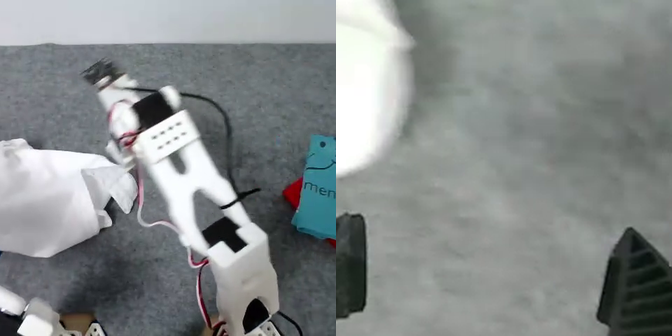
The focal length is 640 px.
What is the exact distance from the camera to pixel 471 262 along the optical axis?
9.42 inches

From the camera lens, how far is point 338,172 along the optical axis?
0.725ft

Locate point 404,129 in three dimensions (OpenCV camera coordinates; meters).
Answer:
(-0.035, -0.014, 0.224)

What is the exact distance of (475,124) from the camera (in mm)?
228

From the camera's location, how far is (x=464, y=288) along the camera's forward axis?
24.1cm

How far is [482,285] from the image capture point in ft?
0.795

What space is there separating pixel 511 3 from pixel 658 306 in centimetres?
13.9

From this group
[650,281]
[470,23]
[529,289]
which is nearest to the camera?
[650,281]

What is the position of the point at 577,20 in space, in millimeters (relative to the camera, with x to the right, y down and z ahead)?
(25, -51, 226)

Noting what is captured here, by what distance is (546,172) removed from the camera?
0.236m

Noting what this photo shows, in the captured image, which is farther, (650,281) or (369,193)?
(369,193)

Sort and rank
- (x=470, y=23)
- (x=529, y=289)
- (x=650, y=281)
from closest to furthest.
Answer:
(x=650, y=281), (x=470, y=23), (x=529, y=289)

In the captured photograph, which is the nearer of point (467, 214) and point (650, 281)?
point (650, 281)

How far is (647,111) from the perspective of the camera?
237 millimetres

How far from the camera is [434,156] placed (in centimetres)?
22.8

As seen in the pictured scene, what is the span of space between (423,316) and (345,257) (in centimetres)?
13.1

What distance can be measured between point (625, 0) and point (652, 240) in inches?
3.47

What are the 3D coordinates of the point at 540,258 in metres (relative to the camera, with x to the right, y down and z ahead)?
(0.013, 0.033, 0.243)

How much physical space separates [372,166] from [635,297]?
13.5cm

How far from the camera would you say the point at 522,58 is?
0.226 m

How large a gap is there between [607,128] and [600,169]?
0.050 feet

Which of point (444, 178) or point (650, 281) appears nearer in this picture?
point (650, 281)

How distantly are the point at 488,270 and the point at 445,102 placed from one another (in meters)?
0.065
